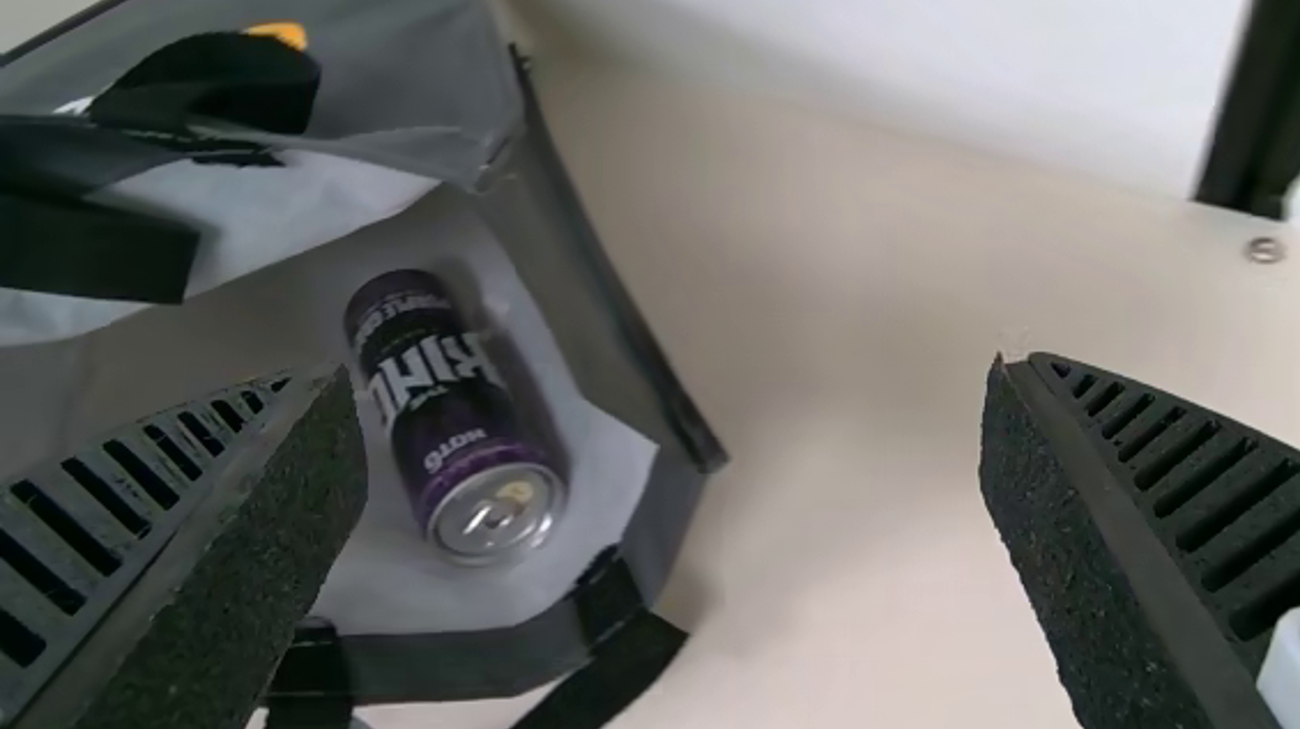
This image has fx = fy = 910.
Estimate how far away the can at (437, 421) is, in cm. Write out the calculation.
Actual span ≈ 5.2 cm
Edges: (391, 448), (505, 384)
Span in the image = √((505 - 391)² + (448 - 384)²) = 131 px
Distance from the camera = focal length × actual span / span in the image = 910 × 5.2 / 131 = 36.1 cm
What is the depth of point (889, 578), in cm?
36.0
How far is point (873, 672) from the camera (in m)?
0.34
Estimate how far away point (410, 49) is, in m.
0.31
